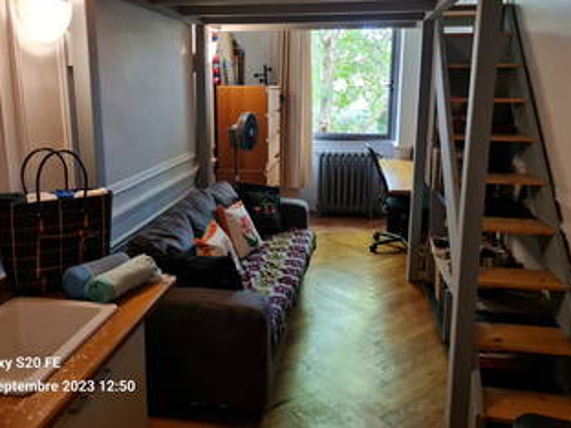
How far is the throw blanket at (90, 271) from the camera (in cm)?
175.2
